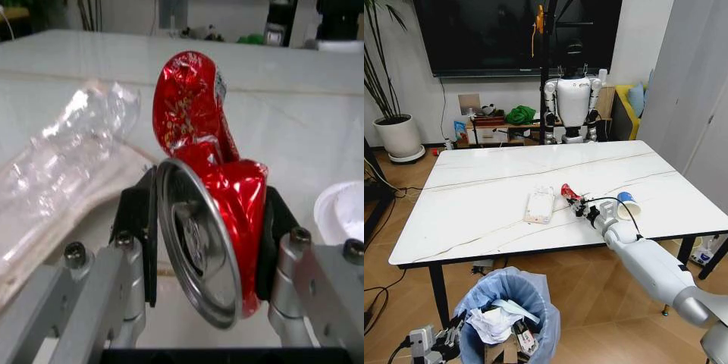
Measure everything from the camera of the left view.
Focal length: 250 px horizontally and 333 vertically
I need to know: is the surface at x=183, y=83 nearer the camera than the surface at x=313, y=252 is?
no
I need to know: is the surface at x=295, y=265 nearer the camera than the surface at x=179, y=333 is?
yes
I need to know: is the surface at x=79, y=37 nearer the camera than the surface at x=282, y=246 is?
no
